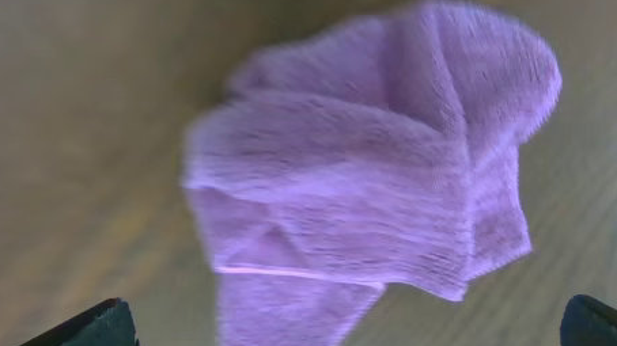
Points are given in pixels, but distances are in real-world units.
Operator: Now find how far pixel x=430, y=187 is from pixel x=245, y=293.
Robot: 10.8 cm
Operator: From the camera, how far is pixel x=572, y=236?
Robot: 22.9 cm
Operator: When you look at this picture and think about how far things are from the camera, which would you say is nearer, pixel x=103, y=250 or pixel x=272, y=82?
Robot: Pixel x=272, y=82
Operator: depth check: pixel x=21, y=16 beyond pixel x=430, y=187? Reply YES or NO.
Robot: YES
